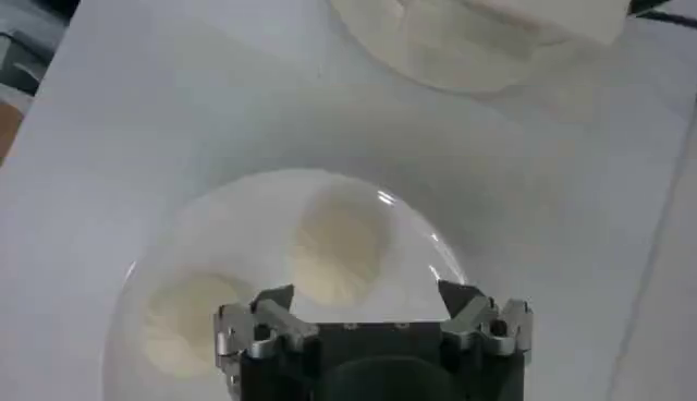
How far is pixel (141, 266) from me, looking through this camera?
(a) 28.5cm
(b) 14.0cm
a
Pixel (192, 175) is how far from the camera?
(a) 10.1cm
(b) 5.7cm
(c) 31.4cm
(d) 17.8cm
c
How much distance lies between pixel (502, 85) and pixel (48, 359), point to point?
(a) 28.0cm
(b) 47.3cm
b
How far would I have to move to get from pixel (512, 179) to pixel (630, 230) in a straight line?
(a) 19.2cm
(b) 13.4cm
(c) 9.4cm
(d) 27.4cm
b
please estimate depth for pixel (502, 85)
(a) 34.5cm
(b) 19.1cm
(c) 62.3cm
a
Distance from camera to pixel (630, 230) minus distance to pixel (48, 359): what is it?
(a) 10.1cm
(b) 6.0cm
b
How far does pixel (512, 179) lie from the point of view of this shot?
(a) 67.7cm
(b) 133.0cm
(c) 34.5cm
c
